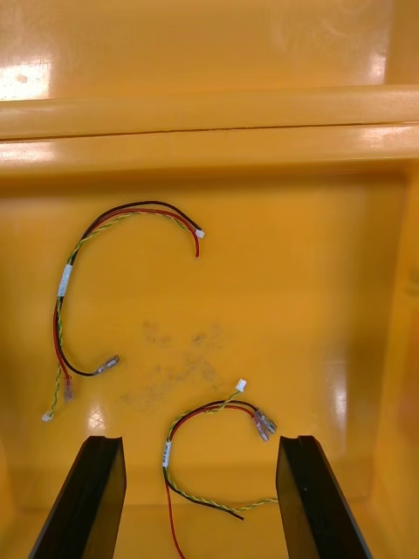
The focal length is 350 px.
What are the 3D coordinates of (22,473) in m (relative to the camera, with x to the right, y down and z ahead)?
(-0.149, 0.161, 0.282)

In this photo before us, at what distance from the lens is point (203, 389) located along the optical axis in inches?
10.25

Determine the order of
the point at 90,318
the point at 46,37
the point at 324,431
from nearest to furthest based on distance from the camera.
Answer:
1. the point at 46,37
2. the point at 90,318
3. the point at 324,431

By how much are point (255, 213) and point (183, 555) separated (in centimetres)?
26.6

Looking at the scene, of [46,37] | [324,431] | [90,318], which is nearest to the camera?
[46,37]

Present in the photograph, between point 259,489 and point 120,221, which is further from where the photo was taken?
point 259,489

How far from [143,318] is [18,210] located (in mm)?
108

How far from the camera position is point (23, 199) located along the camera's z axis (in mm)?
220

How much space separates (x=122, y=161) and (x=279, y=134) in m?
0.071

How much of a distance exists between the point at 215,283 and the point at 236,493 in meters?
0.186

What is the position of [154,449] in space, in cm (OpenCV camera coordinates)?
(-3.8, 13.7, 27.5)

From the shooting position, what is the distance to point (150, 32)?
19.5 cm

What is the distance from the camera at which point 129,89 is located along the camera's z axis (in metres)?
0.203

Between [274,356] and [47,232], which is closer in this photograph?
[47,232]

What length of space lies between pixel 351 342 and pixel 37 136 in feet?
0.771

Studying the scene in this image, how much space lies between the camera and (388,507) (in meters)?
0.271

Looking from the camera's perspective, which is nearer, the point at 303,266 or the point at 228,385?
the point at 303,266

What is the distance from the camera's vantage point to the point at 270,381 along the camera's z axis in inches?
10.20

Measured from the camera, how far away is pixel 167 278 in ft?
0.773

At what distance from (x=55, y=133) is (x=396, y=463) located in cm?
30.8

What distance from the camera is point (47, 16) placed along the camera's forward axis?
192mm

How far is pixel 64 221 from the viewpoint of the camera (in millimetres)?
224

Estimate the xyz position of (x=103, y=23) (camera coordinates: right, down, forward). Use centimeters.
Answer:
(-5.6, -14.6, 19.4)
